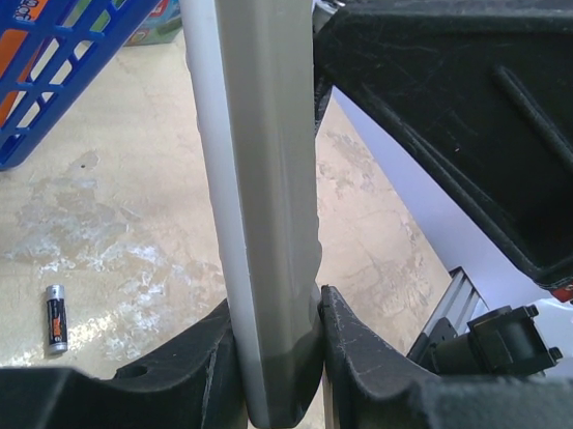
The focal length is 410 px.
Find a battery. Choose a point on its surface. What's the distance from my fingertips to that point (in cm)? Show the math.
Where the fingertips would meet: at (288, 295), depth ≈ 14.8 cm
Battery: at (57, 320), depth ≈ 24.4 cm
Forward = object depth - fingertip depth = 24.4 - 14.8 = 9.6 cm
Right of the fingertips ≈ -14.7 cm
Down from the fingertips ≈ 3.2 cm
Straight-line distance = √(forward² + right² + down²) = √(9.6² + (-14.7)² + 3.2²) = 17.8 cm
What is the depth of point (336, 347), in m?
0.089
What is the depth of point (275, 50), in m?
0.068
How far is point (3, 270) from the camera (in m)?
0.244
